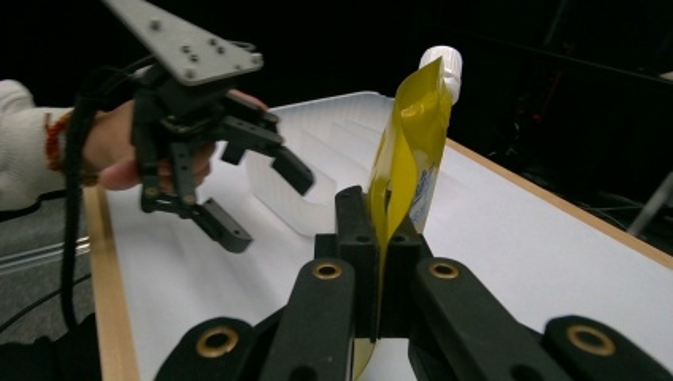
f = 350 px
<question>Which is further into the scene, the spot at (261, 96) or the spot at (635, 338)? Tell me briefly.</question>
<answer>The spot at (261, 96) is more distant.</answer>
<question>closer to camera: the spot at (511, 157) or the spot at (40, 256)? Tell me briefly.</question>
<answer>The spot at (40, 256), I think.</answer>
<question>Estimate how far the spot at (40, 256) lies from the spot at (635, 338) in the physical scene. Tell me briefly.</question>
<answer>Estimated: 1.6 m.</answer>
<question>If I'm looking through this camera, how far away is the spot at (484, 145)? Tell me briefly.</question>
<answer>Around 1.7 m.</answer>
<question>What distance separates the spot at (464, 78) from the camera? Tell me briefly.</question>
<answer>Depth: 1.6 m.</answer>
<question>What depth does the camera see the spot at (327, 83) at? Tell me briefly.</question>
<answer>Depth: 1.3 m.</answer>
